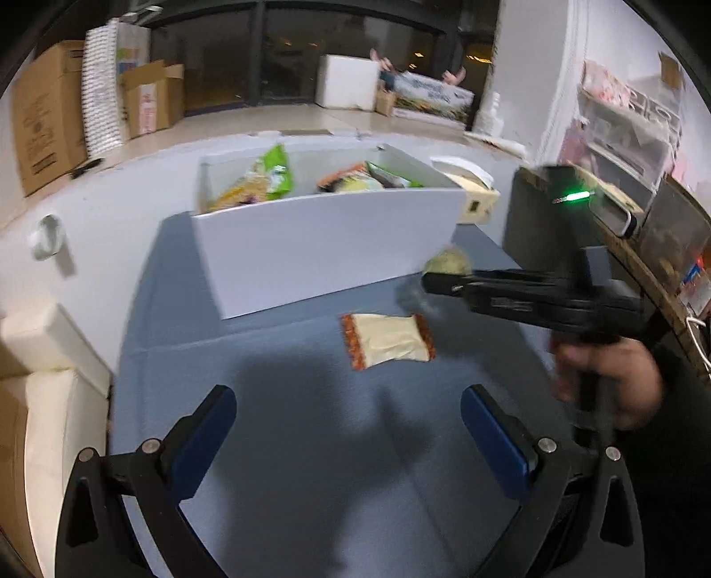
Hey, which is nearer the camera, the spot at pixel [145, 137] or the spot at pixel [245, 229]?
Options: the spot at pixel [245, 229] | the spot at pixel [145, 137]
Answer: the spot at pixel [245, 229]
Would you say the spot at pixel [364, 516] sits under 4.1 inches away from the camera?
Options: Yes | No
Answer: No
Please report the distance between the lens and the spot at pixel [179, 180].
Options: 23.1 inches | 14.1 inches
Answer: 14.1 inches
